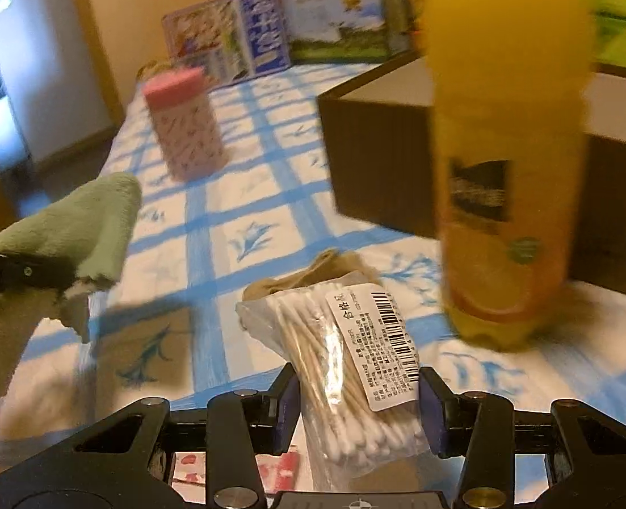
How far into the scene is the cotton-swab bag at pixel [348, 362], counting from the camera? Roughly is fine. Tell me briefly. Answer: That's 5 inches.
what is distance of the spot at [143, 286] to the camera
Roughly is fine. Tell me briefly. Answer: Approximately 15 inches.
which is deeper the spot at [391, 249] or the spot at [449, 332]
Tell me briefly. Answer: Looks like the spot at [391, 249].
